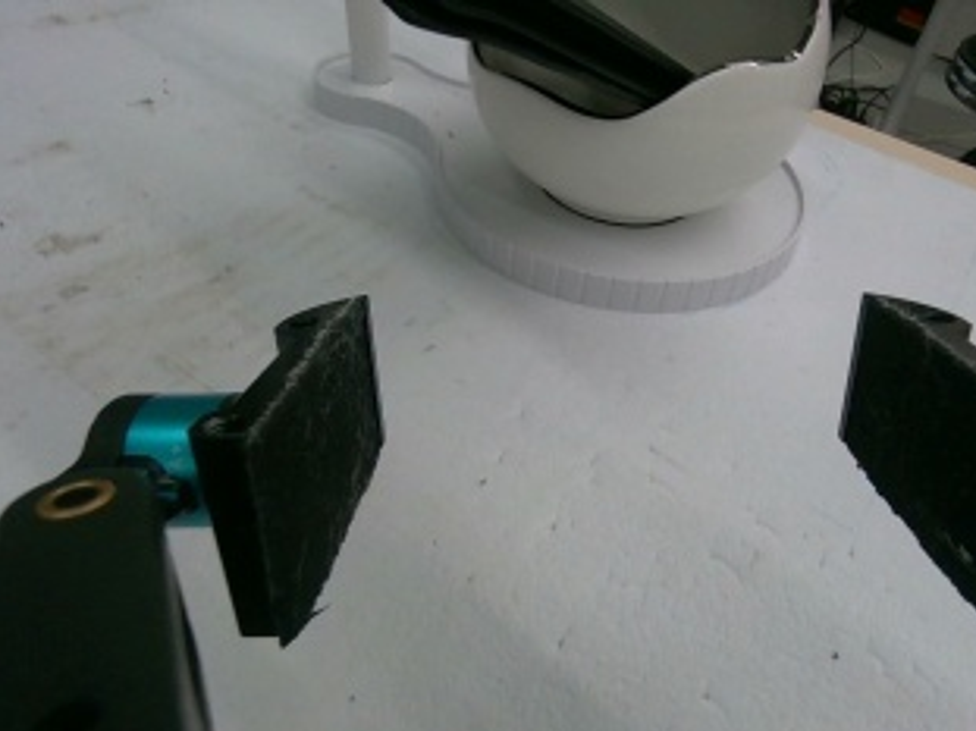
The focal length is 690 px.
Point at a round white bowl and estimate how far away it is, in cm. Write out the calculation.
Pixel: (648, 167)
Endpoints: (501, 145), (815, 103)
Size in the image = sqrt((815 - 501)**2 + (145 - 103)**2) = 317 px
Physical size ~ 11.3 cm
Depth = focal length * physical size / size in the image = 690 * 11.3 / 317 = 24.6 cm
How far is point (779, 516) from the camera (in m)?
0.205
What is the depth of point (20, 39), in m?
0.367
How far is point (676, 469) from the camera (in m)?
0.212
